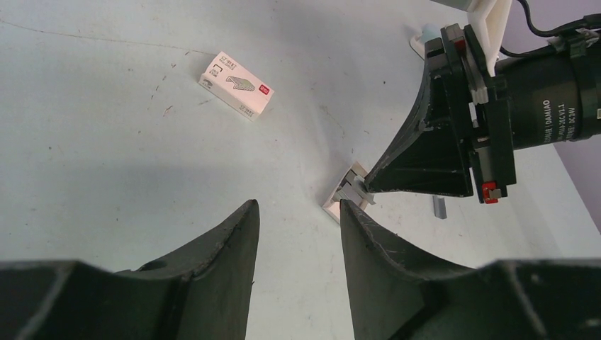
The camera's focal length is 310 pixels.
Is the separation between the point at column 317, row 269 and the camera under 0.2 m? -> No.
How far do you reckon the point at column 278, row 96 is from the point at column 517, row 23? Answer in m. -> 0.752 m.
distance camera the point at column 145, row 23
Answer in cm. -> 24.3 cm.
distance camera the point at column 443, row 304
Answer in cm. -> 4.7 cm.
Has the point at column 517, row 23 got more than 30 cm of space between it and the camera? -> Yes.
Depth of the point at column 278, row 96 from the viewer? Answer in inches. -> 11.3 in.
